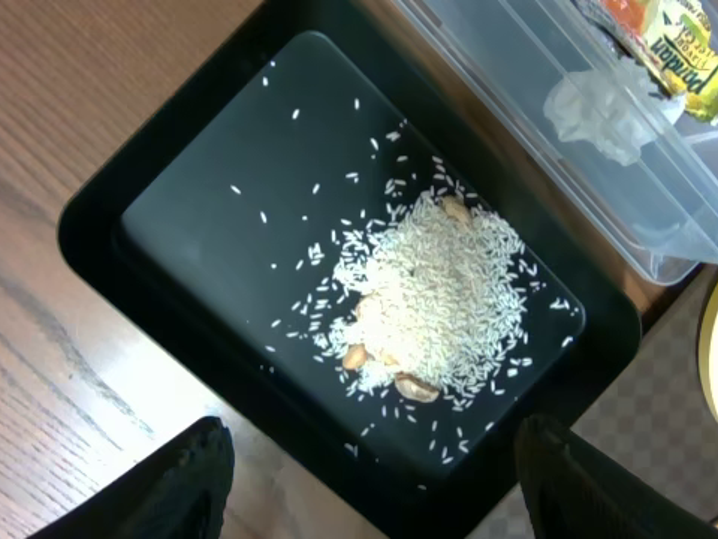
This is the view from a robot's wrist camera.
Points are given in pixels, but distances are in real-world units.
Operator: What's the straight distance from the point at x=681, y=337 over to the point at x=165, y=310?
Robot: approx. 0.321 m
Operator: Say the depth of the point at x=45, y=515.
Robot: approx. 0.284 m
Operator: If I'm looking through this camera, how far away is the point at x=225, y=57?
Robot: approx. 0.237 m
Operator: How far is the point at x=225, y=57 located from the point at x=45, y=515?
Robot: approx. 0.277 m
